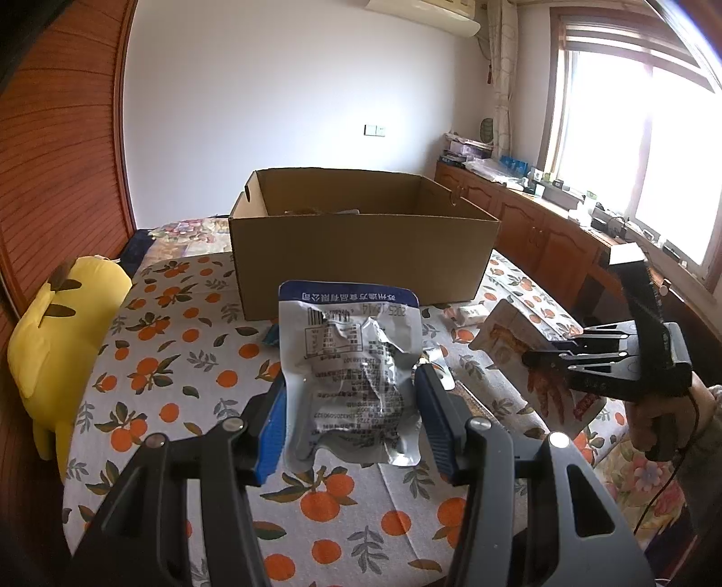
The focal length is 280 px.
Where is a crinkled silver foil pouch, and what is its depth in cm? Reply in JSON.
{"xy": [351, 375], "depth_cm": 10.4}
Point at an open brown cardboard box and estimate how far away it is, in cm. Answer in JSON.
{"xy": [361, 253], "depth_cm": 27.7}
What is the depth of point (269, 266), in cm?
26.0
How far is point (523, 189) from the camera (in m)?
1.491
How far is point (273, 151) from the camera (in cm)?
170.5
